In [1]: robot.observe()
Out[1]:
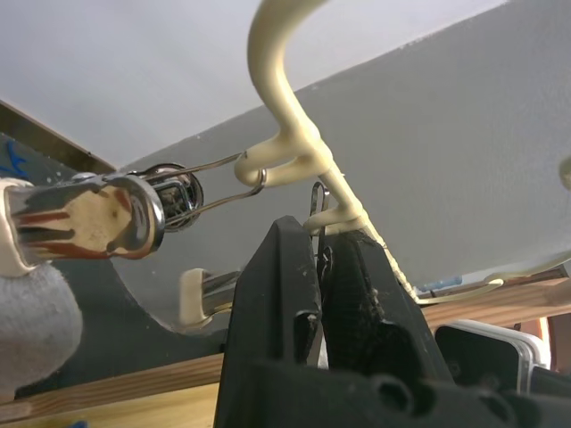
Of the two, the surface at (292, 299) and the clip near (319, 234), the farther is the clip near (319, 234).
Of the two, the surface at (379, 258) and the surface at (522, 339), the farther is the surface at (522, 339).
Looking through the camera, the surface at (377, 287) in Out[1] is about 6.7 cm away.
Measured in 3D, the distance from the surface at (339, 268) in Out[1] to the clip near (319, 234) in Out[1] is 1.2 cm.
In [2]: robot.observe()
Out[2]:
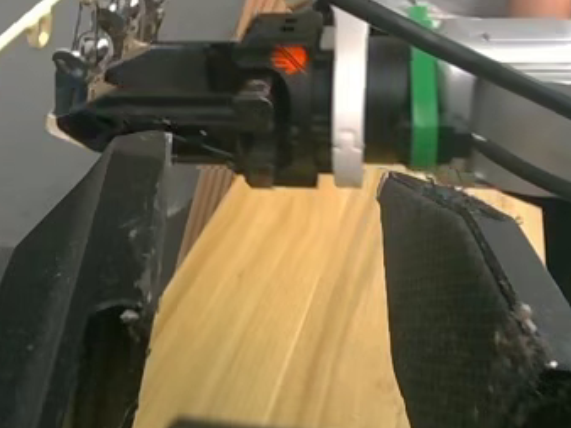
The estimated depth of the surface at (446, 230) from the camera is 8.5 cm.
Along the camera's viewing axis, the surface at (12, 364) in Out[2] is 5.9 cm out.
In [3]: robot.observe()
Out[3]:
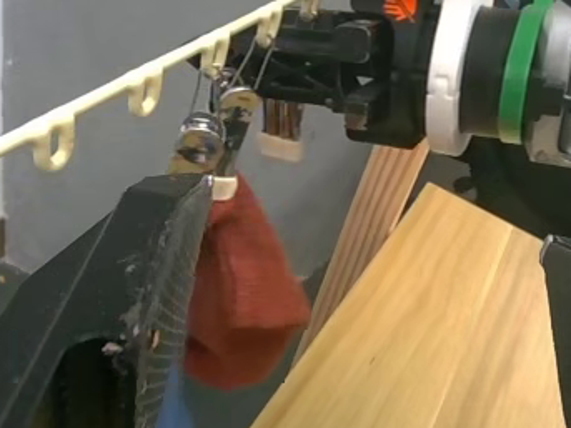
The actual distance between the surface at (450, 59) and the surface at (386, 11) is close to 2.8 cm.
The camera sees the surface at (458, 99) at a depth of 21.3 cm.
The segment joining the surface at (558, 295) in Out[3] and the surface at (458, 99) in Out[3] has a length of 12.6 cm.
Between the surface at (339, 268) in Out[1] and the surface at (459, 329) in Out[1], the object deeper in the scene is the surface at (459, 329) in Out[1].
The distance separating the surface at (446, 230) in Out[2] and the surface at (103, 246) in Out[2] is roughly 4.2 cm.
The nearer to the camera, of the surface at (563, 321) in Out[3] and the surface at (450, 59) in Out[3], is the surface at (563, 321) in Out[3].
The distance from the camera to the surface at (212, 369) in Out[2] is 42.9 cm.
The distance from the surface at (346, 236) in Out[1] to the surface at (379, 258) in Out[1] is 0.9 cm.
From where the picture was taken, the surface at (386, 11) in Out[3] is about 21.6 cm away.
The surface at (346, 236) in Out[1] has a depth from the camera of 8.0 cm.
